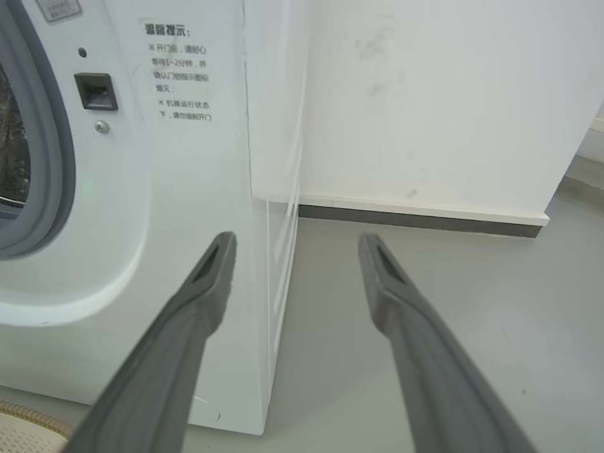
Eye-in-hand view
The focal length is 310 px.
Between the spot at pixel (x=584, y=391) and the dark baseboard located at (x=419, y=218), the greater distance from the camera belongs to the dark baseboard located at (x=419, y=218).
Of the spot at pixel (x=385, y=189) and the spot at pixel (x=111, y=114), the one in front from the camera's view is the spot at pixel (x=111, y=114).
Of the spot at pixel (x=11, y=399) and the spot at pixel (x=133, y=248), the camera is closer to the spot at pixel (x=133, y=248).
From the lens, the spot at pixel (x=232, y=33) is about 146mm away.
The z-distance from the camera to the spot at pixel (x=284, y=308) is 628mm.
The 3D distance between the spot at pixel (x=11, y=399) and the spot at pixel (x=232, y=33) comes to 642mm.
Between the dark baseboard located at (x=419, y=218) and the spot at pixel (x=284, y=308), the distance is 481mm.
